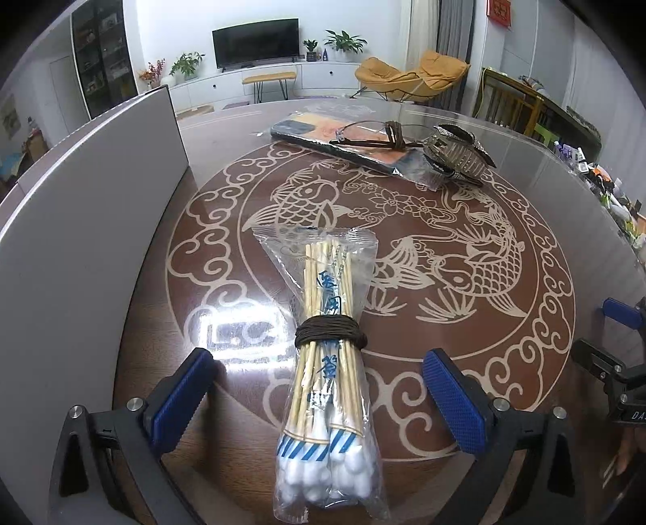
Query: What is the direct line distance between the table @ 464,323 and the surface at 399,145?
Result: Measured in 3D, the distance from the table @ 464,323 to the surface at 399,145 is 18.5 centimetres.
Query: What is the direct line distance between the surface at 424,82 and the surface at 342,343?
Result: Measured in 3D, the distance from the surface at 424,82 to the surface at 342,343 is 194.6 centimetres.
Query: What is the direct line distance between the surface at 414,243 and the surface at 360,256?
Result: Measured in 3D, the distance from the surface at 414,243 to the surface at 360,256 is 4.8 centimetres.
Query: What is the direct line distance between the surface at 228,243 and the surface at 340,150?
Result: Measured in 3D, the distance from the surface at 228,243 to the surface at 340,150 is 14.4 centimetres.
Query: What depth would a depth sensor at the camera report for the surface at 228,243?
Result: Along the camera's viewing axis, the surface at 228,243 is 16.0 centimetres out.
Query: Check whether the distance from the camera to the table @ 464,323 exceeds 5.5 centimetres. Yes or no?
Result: yes
